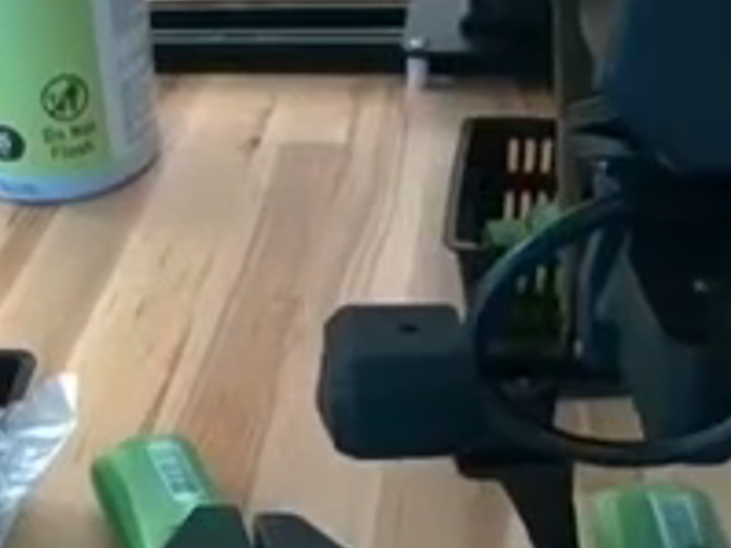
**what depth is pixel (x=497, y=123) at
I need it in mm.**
548 millimeters

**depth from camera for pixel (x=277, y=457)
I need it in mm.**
443 millimeters

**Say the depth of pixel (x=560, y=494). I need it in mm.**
341 millimeters

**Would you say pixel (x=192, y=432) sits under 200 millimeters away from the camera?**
no

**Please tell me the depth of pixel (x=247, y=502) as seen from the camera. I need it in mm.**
423 millimeters

